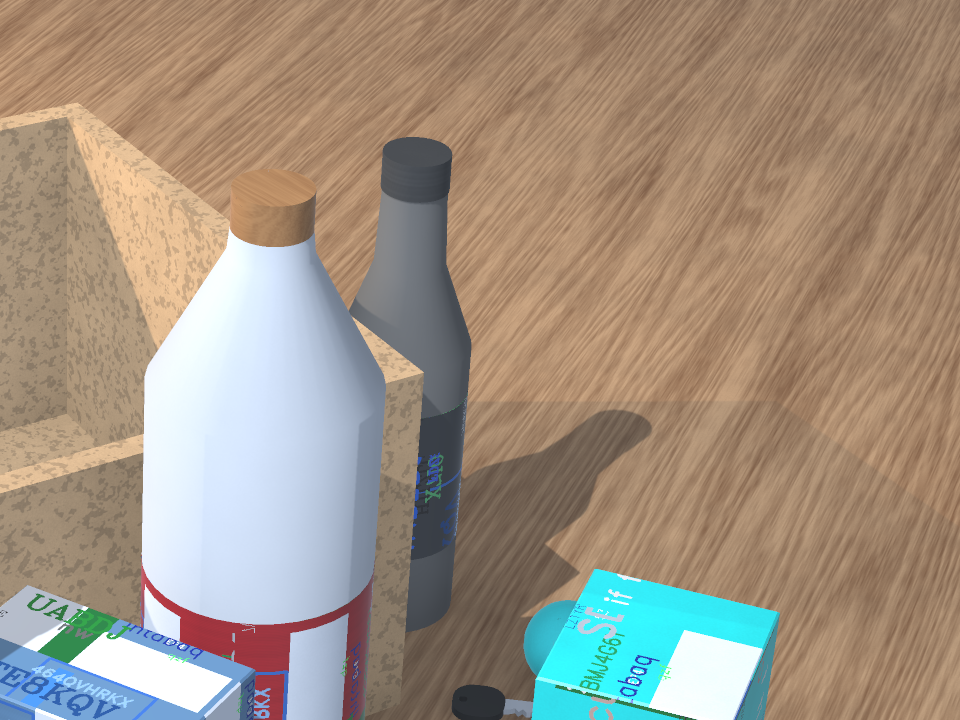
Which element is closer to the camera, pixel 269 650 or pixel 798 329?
pixel 269 650

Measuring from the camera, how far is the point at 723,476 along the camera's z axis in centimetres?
144.4

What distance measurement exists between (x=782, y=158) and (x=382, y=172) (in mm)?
619

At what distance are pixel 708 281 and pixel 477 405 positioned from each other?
0.208m

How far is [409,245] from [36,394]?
0.292 m

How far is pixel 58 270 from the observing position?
1.401 m

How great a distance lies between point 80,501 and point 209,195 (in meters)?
0.609

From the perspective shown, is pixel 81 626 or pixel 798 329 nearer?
pixel 81 626

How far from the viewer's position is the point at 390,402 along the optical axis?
1167 mm

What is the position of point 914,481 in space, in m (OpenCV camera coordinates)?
(0.224, 0.063, 1.453)

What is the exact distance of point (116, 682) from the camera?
0.979 metres

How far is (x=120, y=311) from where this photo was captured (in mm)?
1365

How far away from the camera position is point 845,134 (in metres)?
1.825

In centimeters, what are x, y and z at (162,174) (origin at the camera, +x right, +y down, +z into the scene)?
(-14.8, -8.6, 131.5)

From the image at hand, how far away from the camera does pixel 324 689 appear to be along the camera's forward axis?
1057 millimetres

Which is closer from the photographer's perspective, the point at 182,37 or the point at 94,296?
the point at 94,296

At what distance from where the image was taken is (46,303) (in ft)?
4.611
